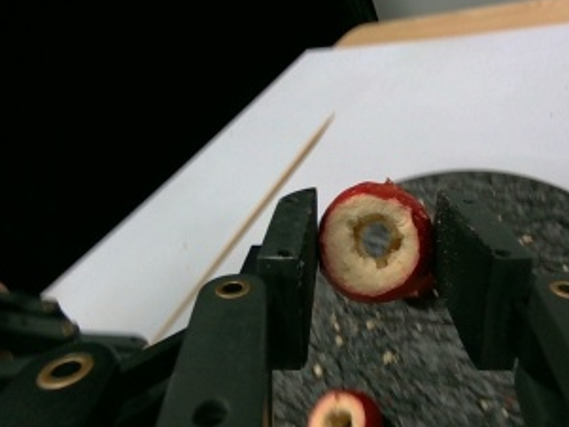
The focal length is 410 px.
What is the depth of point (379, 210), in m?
0.086
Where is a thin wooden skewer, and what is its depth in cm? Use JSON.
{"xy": [312, 142], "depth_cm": 41.1}
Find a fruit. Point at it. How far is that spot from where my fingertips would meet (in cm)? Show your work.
Where the fingertips would meet: pixel (375, 223), depth ≈ 11.2 cm
Fruit: pixel (375, 271), depth ≈ 8.5 cm
Forward = object depth - fingertip depth = 8.5 - 11.2 = -2.7 cm
Right of the fingertips ≈ -0.2 cm
Down from the fingertips ≈ 0.8 cm
Total distance = √(forward² + right² + down²) = √((-2.7)² + (-0.2)² + 0.8²) = 2.8 cm
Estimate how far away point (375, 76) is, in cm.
45.1
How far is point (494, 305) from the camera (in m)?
0.073
